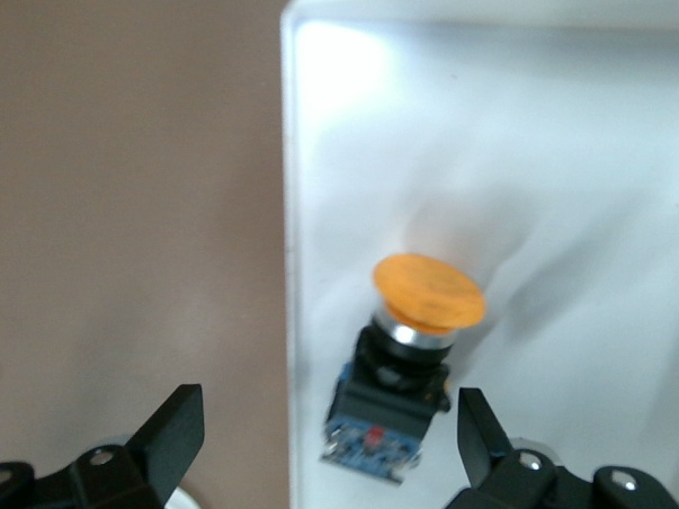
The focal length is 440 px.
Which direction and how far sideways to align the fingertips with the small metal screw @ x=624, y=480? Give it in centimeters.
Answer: right by 6.8
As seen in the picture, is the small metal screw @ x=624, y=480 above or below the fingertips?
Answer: below
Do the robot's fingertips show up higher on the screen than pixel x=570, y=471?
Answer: yes
